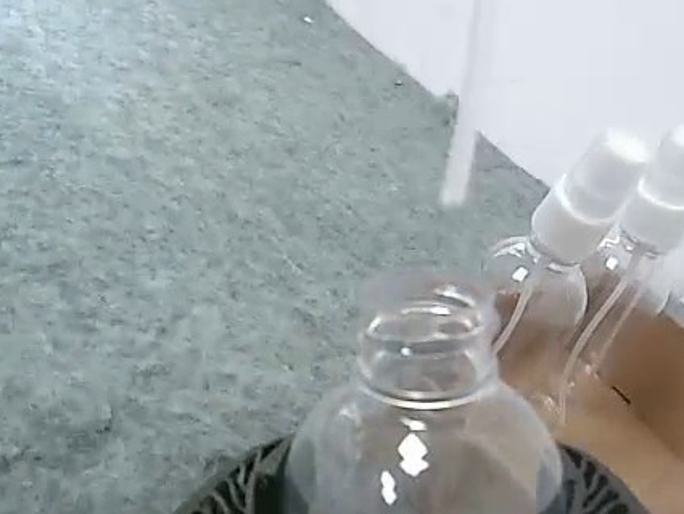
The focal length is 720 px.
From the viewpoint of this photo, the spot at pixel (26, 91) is 15.8 inches away.
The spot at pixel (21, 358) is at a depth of 10.4 inches.
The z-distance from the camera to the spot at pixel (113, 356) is 10.9 inches.
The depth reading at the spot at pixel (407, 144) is 20.0 inches.
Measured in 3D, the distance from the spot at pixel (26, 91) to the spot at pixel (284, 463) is 13.5 inches.
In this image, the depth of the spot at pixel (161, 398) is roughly 10.6 inches.
